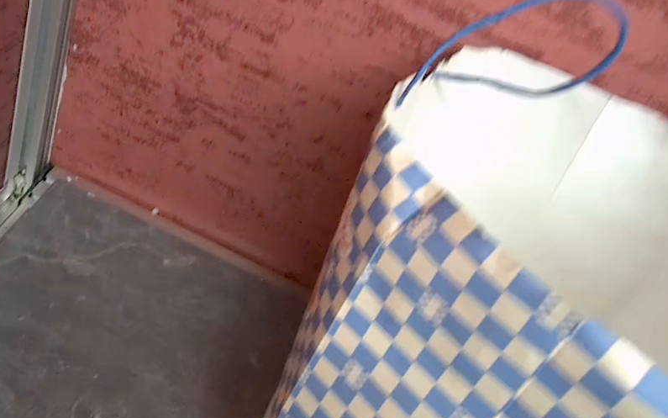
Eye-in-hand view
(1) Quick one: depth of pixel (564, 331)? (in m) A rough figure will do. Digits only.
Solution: 0.23
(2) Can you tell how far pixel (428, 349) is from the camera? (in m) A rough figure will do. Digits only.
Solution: 0.27
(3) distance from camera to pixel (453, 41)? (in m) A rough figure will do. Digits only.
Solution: 0.47
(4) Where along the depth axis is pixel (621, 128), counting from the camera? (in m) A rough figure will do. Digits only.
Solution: 0.46
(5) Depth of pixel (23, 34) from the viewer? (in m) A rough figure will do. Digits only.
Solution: 0.45
